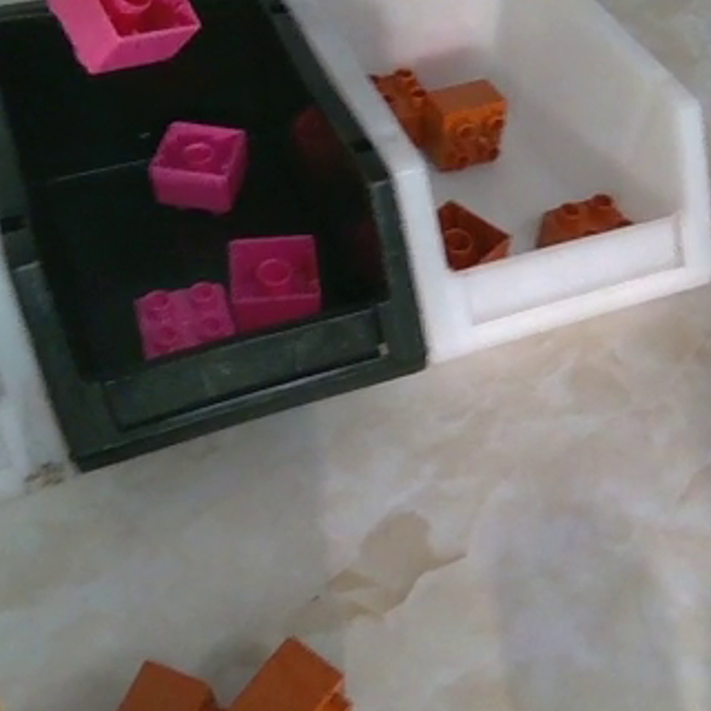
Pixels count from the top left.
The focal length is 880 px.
The orange-brown lego at [293, 703] is the target; the vertical direction the orange lego at [563, 215] needs to travel in the image is down.
Horizontally, the orange lego at [563, 215] falls on this side of the gripper in the photo: right
From the camera's view, relative to the orange lego at [563, 215], the orange-brown lego at [293, 703] is on the left.
In distance from the camera, the orange lego at [563, 215] compared with the orange-brown lego at [293, 703] is farther.
